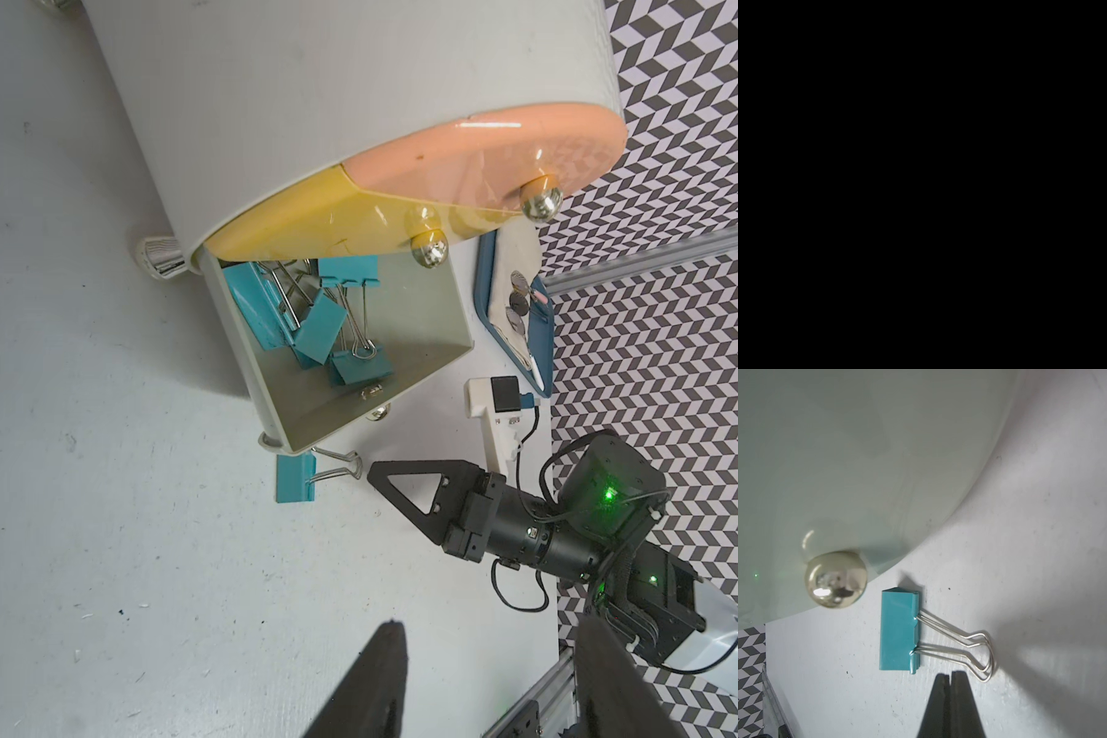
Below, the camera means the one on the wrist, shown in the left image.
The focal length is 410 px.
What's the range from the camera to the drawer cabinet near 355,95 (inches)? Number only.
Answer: 5.6
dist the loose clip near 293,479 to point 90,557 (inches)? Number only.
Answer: 4.7
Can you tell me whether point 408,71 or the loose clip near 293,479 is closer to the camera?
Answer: point 408,71
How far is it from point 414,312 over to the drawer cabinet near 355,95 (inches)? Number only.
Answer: 9.7
